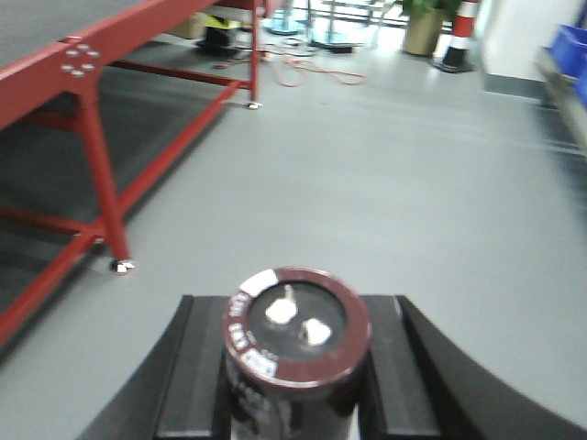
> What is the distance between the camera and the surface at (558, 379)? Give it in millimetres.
About 1302 millimetres
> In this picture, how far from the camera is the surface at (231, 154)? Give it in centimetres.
About 225.0 centimetres
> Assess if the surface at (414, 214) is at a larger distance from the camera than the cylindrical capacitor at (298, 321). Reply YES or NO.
YES
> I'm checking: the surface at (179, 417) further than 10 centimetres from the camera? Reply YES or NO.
NO
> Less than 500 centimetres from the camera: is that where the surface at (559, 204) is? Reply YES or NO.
YES
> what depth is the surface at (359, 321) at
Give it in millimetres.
About 105 millimetres
